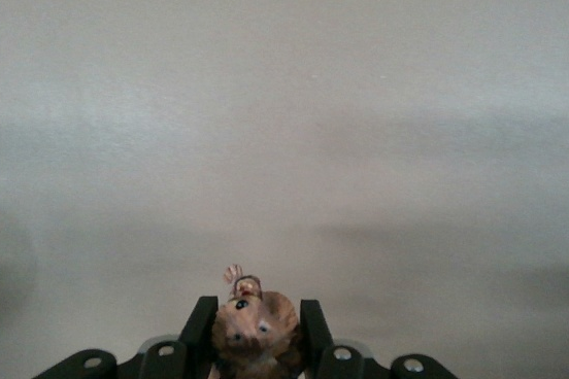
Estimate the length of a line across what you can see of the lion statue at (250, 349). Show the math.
Physical size ≈ 2.9 cm
Opposite edges: (212, 345), (303, 356)
Apparent size = √((303 − 212)² + (356 − 345)²) = 92 px
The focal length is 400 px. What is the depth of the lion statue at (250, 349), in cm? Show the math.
Depth = focal length × physical size ÷ apparent size = 400 × 2.9 ÷ 92 = 12.6 cm
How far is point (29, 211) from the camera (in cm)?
30.0
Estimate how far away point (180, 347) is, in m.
0.12
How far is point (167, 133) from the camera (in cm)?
28.8
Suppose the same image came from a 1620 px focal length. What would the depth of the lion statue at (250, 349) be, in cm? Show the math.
Depth = focal length × physical size ÷ apparent size = 1620 × 2.9 ÷ 92 = 51.1 cm
